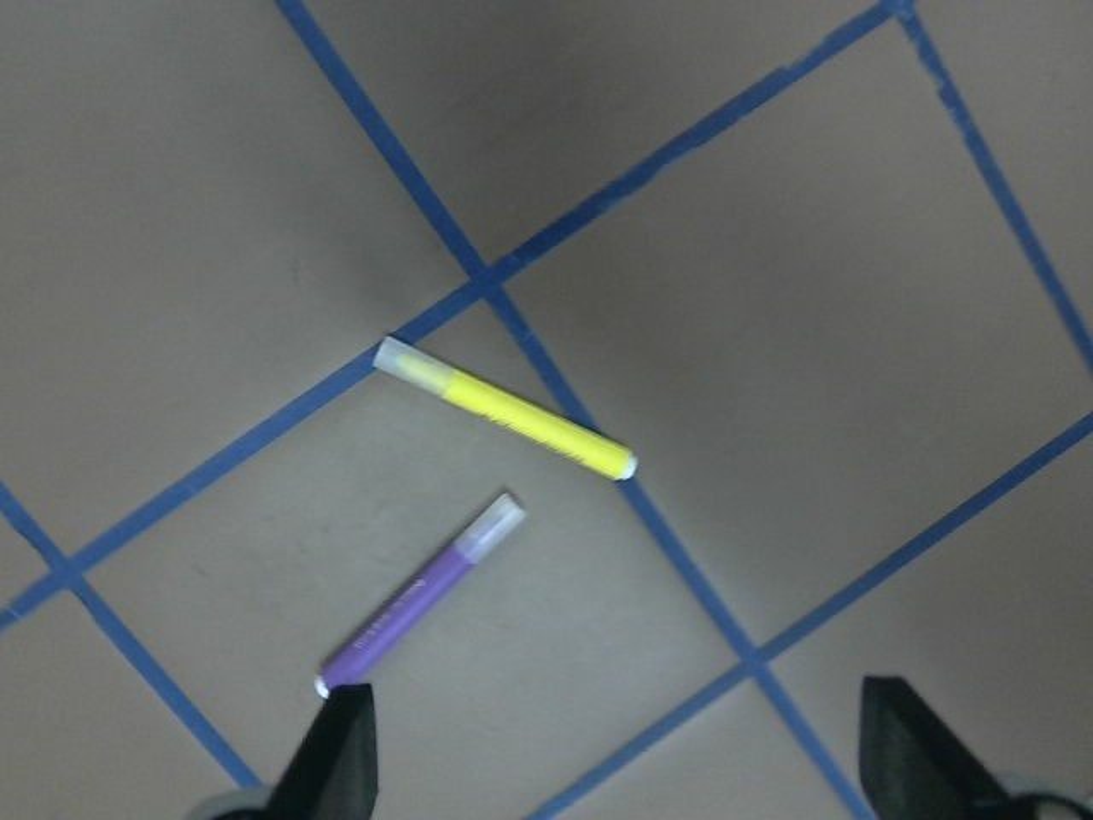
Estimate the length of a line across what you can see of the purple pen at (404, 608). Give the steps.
Physical size ≈ 13.2 cm
Edges: (320, 694), (514, 499)
Size in the image = √((514 − 320)² + (694 − 499)²) = 275 px
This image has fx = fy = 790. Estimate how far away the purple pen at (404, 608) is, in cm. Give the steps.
Distance from the camera = focal length × physical size ÷ size in the image = 790 × 13.2 ÷ 275 = 37.9 cm
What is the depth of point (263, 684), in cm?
37.8
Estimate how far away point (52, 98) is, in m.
0.336
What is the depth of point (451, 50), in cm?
35.4
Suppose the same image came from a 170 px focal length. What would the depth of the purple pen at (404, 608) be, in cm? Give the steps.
Distance from the camera = focal length × physical size ÷ size in the image = 170 × 13.2 ÷ 275 = 8.2 cm
